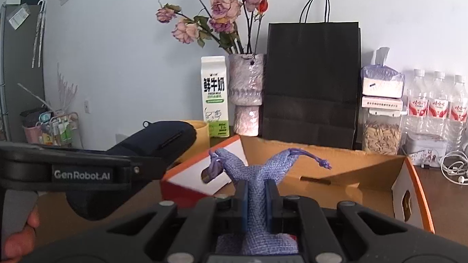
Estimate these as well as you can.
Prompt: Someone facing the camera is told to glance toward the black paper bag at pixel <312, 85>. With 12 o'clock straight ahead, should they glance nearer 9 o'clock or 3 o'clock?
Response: 9 o'clock

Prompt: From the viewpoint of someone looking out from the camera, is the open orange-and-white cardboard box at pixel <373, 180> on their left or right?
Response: right

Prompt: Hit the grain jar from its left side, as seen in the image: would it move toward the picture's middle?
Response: no

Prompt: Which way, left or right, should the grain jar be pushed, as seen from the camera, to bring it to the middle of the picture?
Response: left

